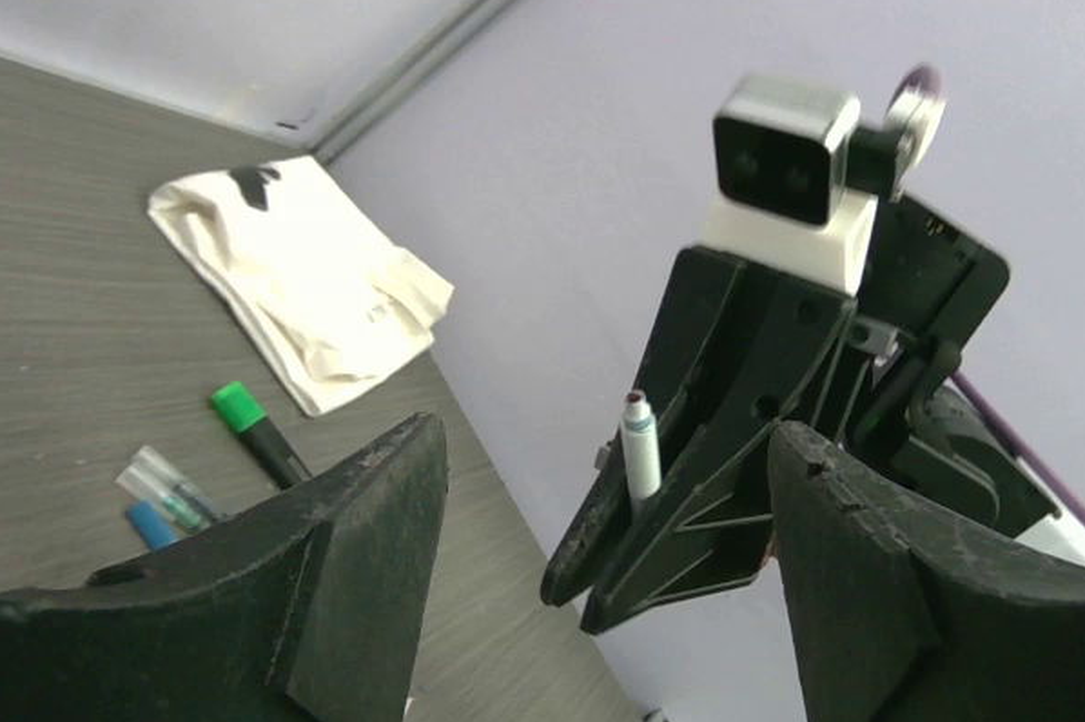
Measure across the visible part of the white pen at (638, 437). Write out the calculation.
Real span ≈ 3.1 cm
Edge pixels: (632, 392), (647, 497)
Span in the image = sqrt((647 - 632)^2 + (497 - 392)^2) = 106 px
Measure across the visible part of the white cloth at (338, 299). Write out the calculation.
Real span ≈ 22.3 cm
Edge pixels: (235, 169), (395, 370)
Span in the image = sqrt((395 - 235)^2 + (370 - 169)^2) = 257 px
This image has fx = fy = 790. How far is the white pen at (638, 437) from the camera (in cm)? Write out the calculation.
Distance from the camera = focal length * real span / span in the image = 790 * 3.1 / 106 = 23.1 cm
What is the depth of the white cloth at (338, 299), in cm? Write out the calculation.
Distance from the camera = focal length * real span / span in the image = 790 * 22.3 / 257 = 68.5 cm
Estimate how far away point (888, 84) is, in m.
0.73
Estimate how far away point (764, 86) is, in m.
0.25
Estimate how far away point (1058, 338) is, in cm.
68.8
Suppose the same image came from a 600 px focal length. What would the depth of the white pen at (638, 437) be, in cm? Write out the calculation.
Distance from the camera = focal length * real span / span in the image = 600 * 3.1 / 106 = 17.5 cm
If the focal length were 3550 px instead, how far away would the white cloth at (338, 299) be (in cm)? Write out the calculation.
Distance from the camera = focal length * real span / span in the image = 3550 * 22.3 / 257 = 308.0 cm
